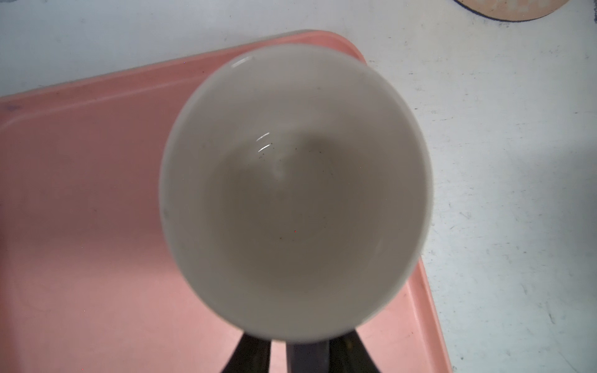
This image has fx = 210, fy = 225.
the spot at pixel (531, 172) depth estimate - 17.4 cm
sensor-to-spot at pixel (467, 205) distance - 16.7 cm
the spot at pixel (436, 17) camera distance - 17.5 cm
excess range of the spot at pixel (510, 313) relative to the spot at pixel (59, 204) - 2.6 cm
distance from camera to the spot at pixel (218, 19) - 15.9 cm
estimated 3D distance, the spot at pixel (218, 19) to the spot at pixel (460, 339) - 29.2 cm
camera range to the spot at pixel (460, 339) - 16.0 cm
